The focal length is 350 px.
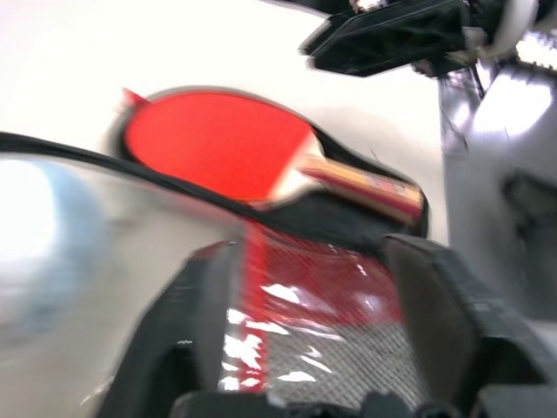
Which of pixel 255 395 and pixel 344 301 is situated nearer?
pixel 255 395

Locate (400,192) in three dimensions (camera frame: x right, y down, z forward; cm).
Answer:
(9.8, -1.5, 27.6)

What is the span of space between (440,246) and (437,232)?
209mm

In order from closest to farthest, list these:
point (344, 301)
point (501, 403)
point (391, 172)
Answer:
1. point (501, 403)
2. point (344, 301)
3. point (391, 172)

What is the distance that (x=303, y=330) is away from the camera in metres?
0.203

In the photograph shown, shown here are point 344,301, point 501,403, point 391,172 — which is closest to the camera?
point 501,403

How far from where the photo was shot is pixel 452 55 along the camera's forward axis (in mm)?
208

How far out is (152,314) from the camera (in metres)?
0.067

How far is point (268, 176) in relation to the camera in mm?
270

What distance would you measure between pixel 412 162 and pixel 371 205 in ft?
0.318

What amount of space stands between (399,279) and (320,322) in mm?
123

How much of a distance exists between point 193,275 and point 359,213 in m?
0.209

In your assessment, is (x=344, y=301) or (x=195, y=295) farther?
(x=344, y=301)

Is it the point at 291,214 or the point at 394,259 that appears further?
the point at 291,214

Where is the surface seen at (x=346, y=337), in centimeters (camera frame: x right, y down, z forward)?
(4.1, 7.6, 20.6)

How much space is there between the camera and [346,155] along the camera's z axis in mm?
317

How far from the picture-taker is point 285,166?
28.1 centimetres

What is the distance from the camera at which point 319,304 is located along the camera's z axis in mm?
214

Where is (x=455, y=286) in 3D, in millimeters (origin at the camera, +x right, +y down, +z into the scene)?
(36, 15, 69)

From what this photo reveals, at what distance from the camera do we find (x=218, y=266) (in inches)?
3.35

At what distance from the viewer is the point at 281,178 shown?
0.271 metres

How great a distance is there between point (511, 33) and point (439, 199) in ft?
0.457
